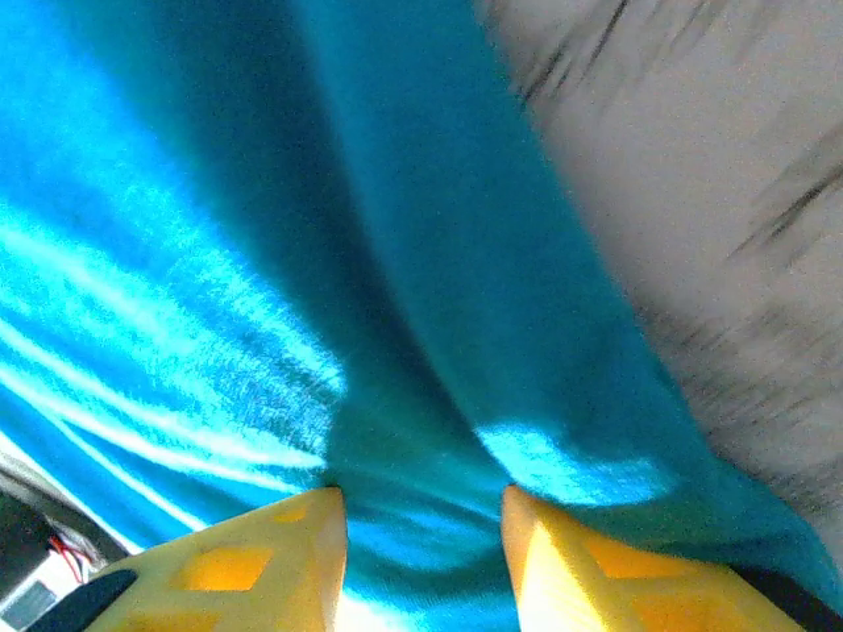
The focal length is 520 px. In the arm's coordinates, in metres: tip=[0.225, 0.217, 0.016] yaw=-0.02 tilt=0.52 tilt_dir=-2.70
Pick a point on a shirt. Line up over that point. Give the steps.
Shirt: pixel (265, 198)
Going straight down, the gripper lands at: (438, 498)
Offset right in the image: about -0.027 m
Offset up in the image: about 0.054 m
Image right, in the arm's axes = (cos(yaw), sin(yaw)) = (cos(-0.02), sin(-0.02)) = (1.000, -0.020)
Image up, in the arm's axes = (-sin(yaw), cos(yaw)) = (0.020, 1.000)
Move = offset right * image right + offset up * image up = -0.027 * (1.000, -0.020) + 0.054 * (0.020, 1.000) = (-0.026, 0.055) m
Target = tip + move = (0.225, 0.217) + (-0.026, 0.055) = (0.199, 0.272) m
Distance to move = sqrt((-0.026)^2 + 0.055^2) = 0.061 m
Already lined up (within 0.02 m)? 0.061 >= 0.02, so no
